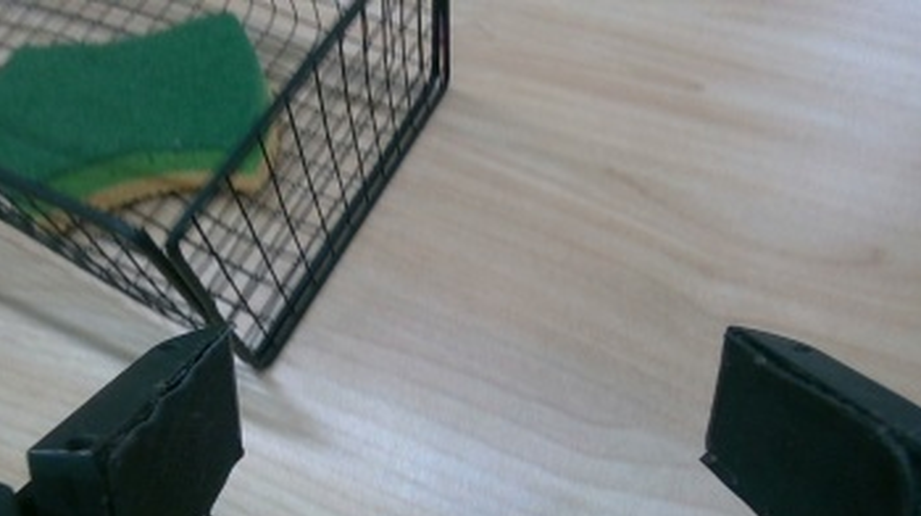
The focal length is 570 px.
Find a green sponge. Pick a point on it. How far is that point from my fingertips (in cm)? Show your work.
Where the fingertips would meet: pixel (470, 348), depth ≈ 11.2 cm
Green sponge: pixel (122, 109), depth ≈ 20.5 cm
Ahead = object depth - fingertip depth = 20.5 - 11.2 = 9.3 cm
Right of the fingertips ≈ -11.8 cm
Down from the fingertips ≈ -8.1 cm
Total distance = √(ahead² + right² + down²) = √(9.3² + (-11.8)² + (-8.1)²) = 17.1 cm
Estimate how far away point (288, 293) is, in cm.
20.0
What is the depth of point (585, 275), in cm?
20.1
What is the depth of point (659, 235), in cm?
20.7
